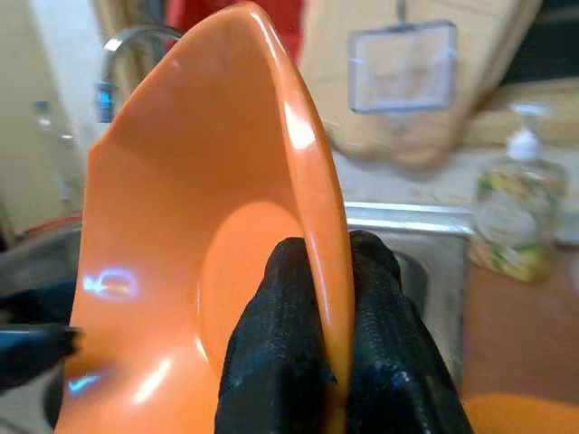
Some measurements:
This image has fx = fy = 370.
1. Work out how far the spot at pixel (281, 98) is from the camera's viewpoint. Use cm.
7.7
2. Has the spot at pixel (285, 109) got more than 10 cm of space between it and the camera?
no
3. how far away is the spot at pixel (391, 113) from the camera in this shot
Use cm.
51.3
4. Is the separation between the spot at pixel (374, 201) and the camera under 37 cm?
no
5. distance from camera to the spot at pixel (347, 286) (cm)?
6.3
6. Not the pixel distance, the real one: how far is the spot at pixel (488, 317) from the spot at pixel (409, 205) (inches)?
9.4
